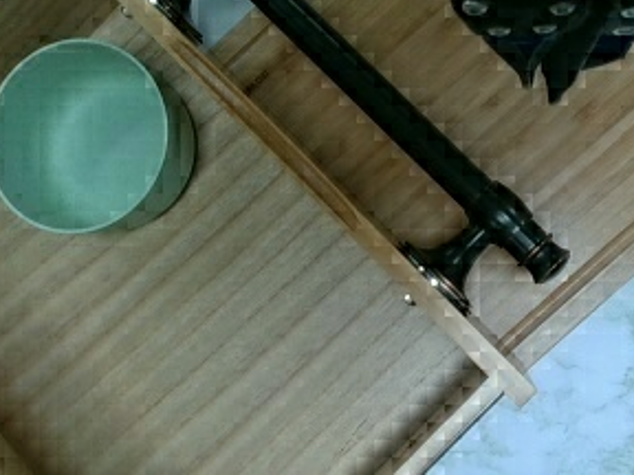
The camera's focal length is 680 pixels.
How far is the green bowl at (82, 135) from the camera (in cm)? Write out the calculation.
Actual span ~ 11.6 cm
Opposite edges: (91, 40), (91, 232)
Span in pixels = 232 - 40 = 192 px
Depth = focal length * actual span / span in pixels = 680 * 11.6 / 192 = 41.1 cm
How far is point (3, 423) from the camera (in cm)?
42.9
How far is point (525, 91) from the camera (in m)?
0.44
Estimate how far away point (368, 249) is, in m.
0.34
